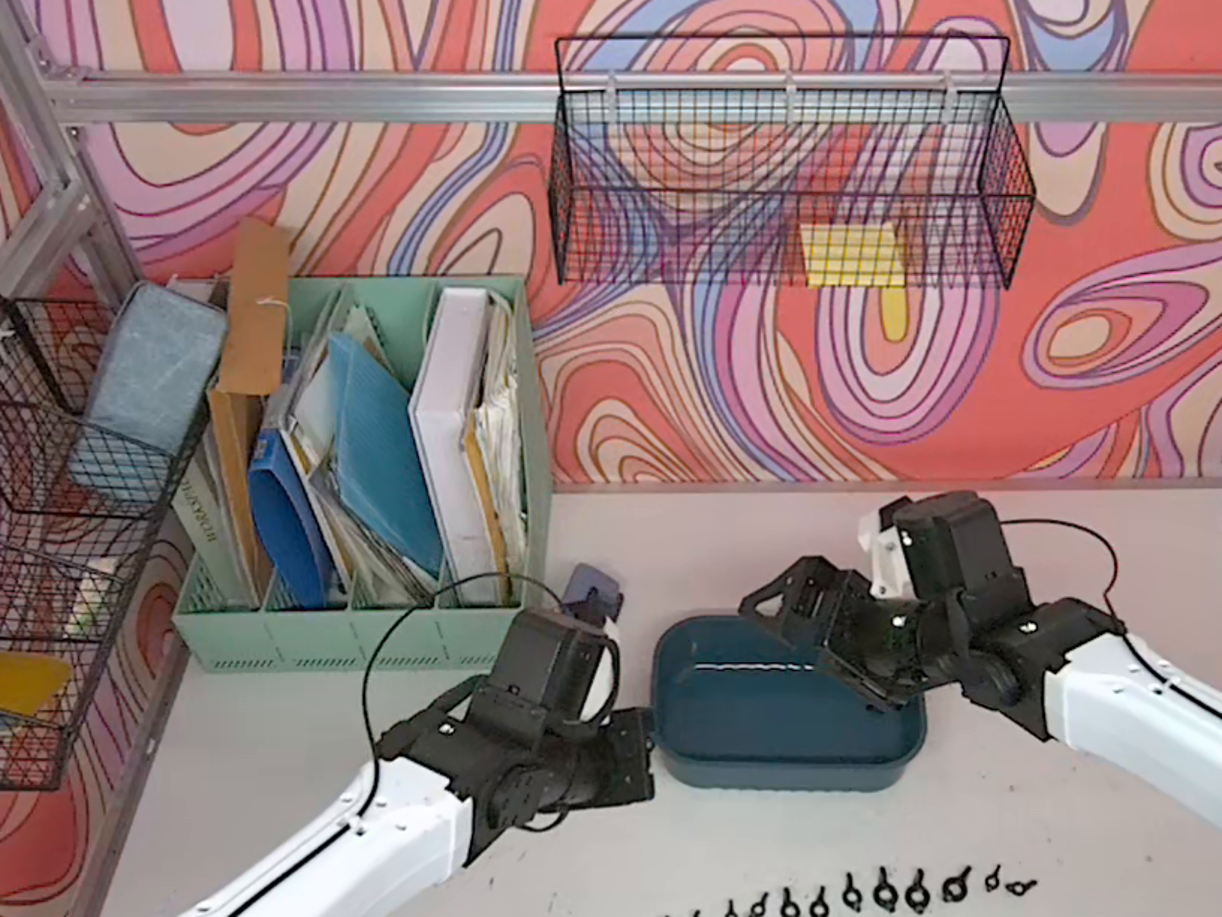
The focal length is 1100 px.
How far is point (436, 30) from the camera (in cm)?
89.5
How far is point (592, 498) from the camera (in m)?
1.25
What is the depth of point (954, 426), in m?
1.21
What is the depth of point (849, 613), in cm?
79.0
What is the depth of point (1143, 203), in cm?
101.5
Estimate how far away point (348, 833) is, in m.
0.54
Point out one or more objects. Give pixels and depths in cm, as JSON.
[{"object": "dark teal storage box", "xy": [731, 710], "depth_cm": 104.3}, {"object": "brown cardboard folder", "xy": [253, 367], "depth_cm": 85.7}, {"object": "grey blue sponge pad", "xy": [163, 343], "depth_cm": 82.0}, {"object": "yellow card in basket", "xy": [21, 684], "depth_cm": 68.9}, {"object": "blue folder", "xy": [384, 486], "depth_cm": 97.6}, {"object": "white binder", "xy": [467, 385], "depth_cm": 94.3}]
